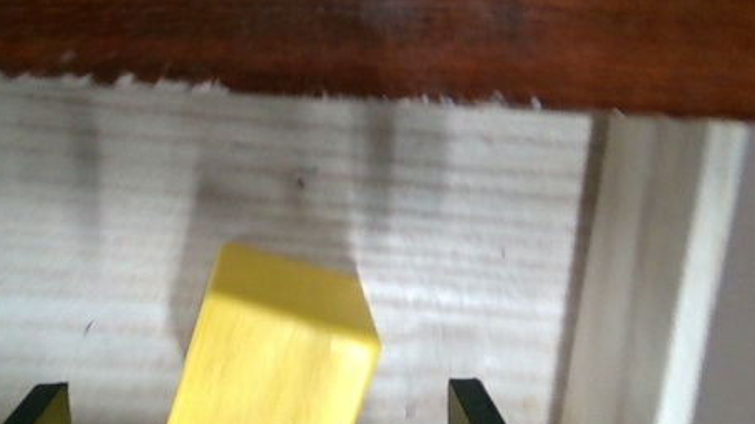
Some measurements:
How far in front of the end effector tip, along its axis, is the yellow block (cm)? 0.8
